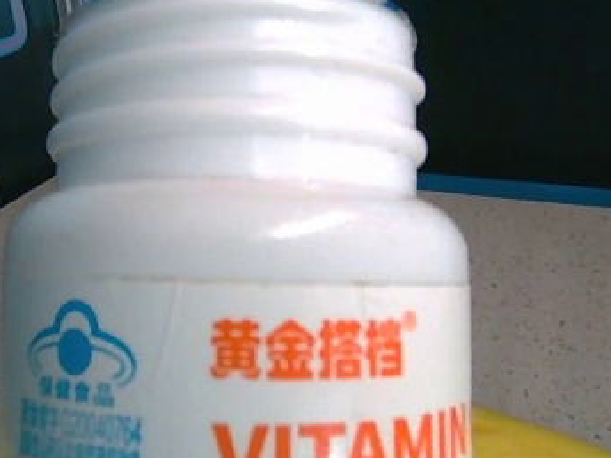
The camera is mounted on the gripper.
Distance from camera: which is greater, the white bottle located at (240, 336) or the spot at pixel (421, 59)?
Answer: spot at pixel (421, 59)
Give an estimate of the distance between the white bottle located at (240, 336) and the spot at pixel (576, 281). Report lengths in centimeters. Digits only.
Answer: 49.2
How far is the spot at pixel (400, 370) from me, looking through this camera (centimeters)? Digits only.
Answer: 5.3
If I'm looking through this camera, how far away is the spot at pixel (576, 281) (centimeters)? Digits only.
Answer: 50.2
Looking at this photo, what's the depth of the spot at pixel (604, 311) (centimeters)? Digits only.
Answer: 46.9
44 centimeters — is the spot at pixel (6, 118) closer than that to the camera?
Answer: No
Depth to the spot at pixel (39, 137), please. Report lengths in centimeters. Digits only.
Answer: 73.7
